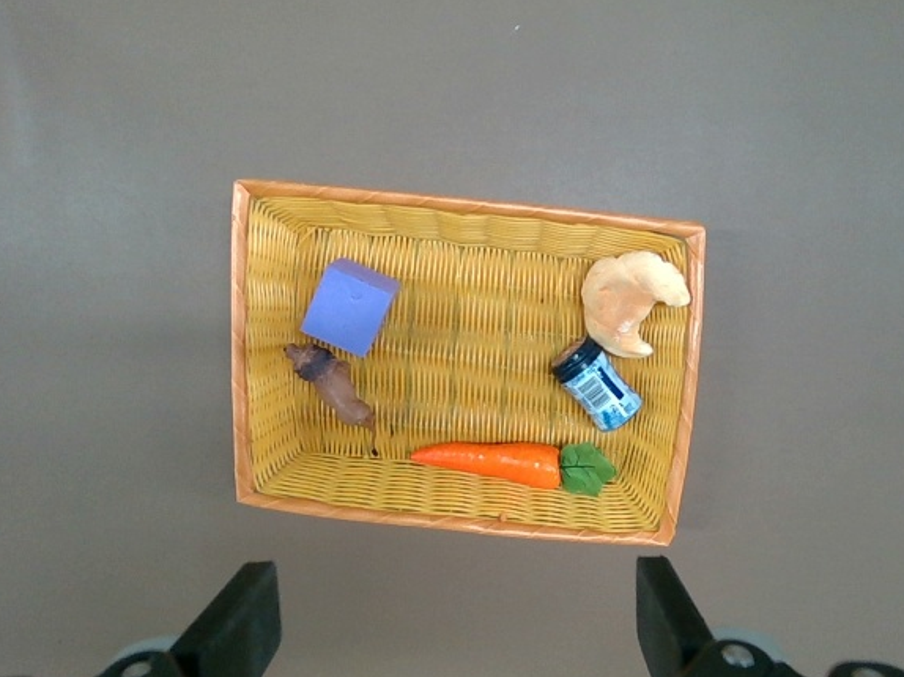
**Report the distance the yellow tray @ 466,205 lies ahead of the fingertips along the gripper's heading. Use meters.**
About 0.351 meters.

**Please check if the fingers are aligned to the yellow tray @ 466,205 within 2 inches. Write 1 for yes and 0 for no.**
0

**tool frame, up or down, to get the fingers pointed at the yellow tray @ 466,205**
Up.

